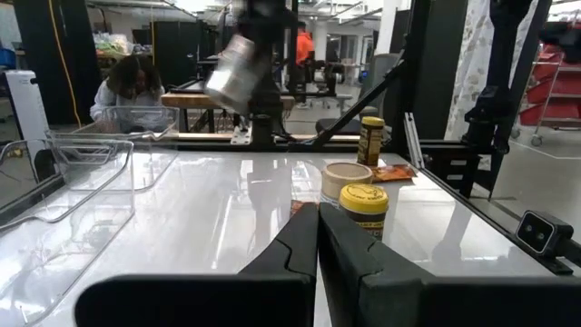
<question>to reach the yellow-lidded jar near x=364, y=199 do the jaws go right? Answer yes or no.</question>
<answer>yes</answer>
<question>how far left-right is the tan-lidded jar near x=341, y=173 relative to the hand</question>
<answer>4.7 cm right</answer>
<question>Determine the axial distance between the fingertips and the tan-lidded jar near x=341, y=173.</question>
<answer>about 22.9 cm</answer>
